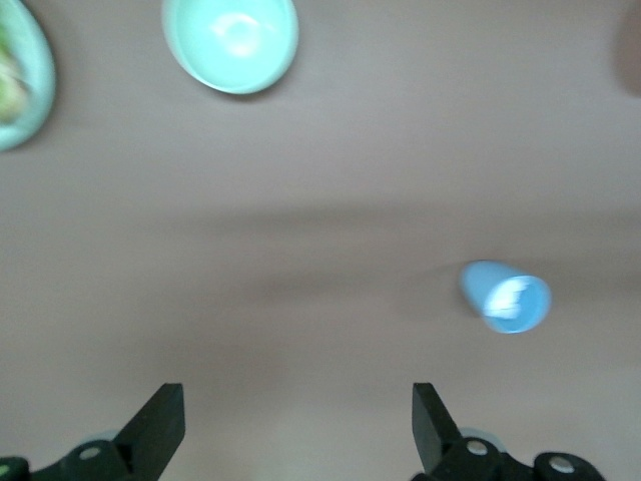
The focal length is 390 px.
The spot at (185, 93) lies at roughly 48 cm from the camera.
The difference in camera distance, the spot at (68, 392) minus the spot at (143, 70), is 10 cm.
From the spot at (185, 93) to the spot at (68, 392) it is 47 cm.
The spot at (439, 233) is at a depth of 56 cm.
The direct distance between the spot at (573, 293) and the spot at (474, 242) works out to 19 cm.
The image puts the spot at (525, 249) at a depth of 58 cm.
The 3D distance between the spot at (439, 233) and the spot at (525, 249) comes to 14 cm.
The estimated depth of the spot at (573, 293) from the camera is 60 cm.
